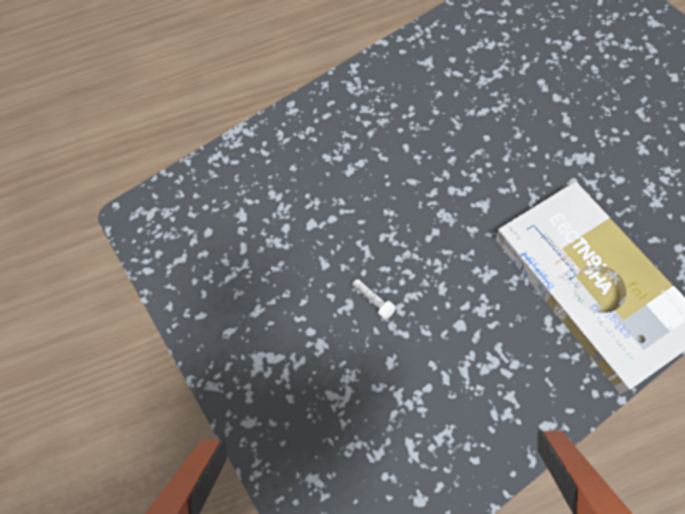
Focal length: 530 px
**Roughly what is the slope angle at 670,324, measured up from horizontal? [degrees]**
0

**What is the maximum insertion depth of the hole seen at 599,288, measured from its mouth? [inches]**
0.4

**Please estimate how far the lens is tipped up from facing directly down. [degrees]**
25

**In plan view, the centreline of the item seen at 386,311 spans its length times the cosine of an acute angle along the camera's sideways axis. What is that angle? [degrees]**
45

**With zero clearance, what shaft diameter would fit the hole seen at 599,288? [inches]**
1.1

